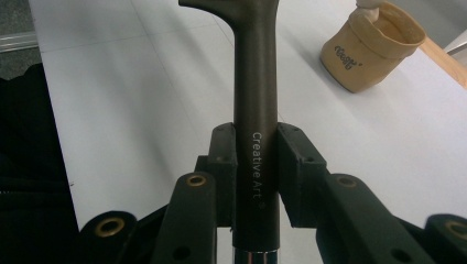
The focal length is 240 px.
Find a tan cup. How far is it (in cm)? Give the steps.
Pixel: (375, 46)
Endpoints: (345, 20), (394, 69)
Span in the image = √((394 − 345)² + (69 − 20)²) = 69 px
Actual span ≈ 7.5 cm
Distance = focal length × actual span ÷ span in the image = 240 × 7.5 ÷ 69 = 26.1 cm
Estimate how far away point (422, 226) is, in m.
0.224
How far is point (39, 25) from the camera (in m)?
0.255
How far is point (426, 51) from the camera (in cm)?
42.2
